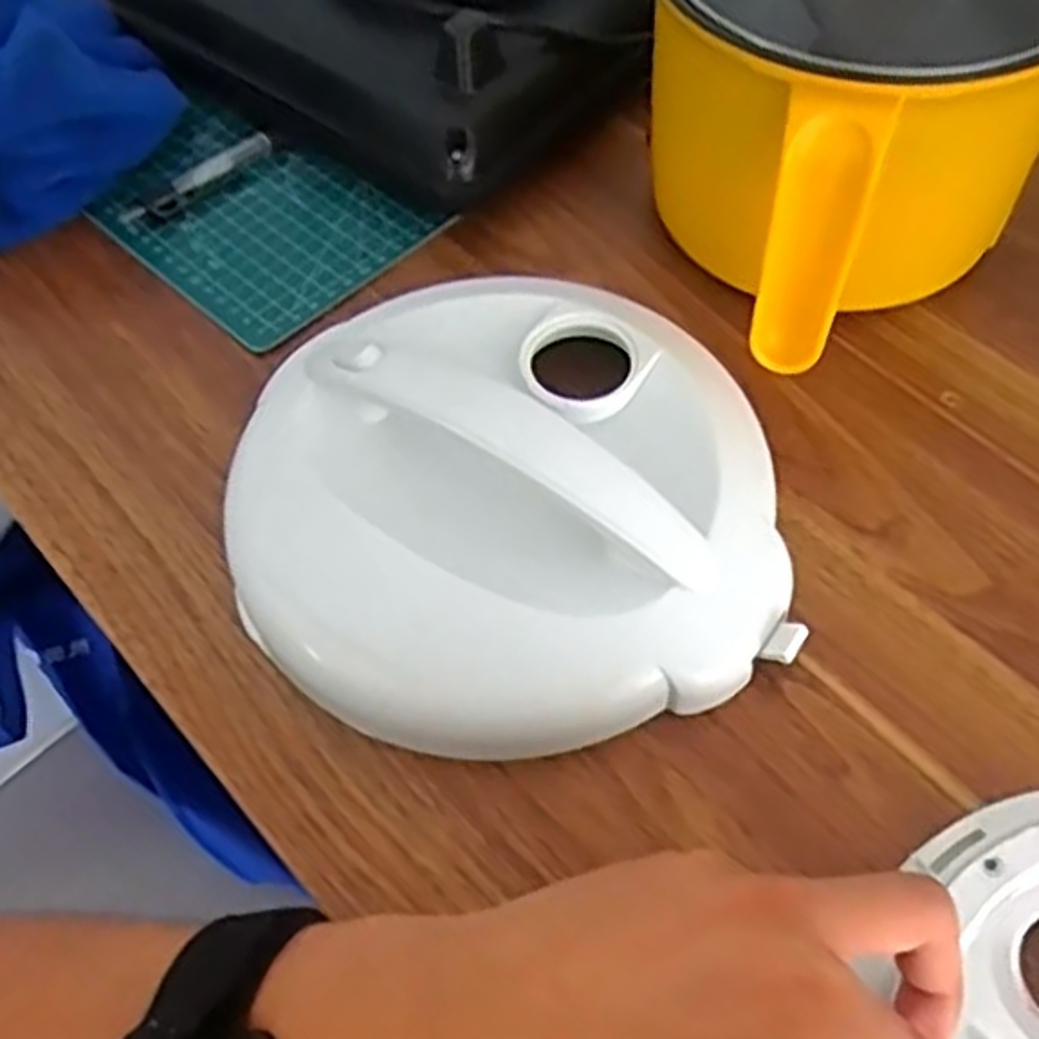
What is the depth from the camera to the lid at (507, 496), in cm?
39.1
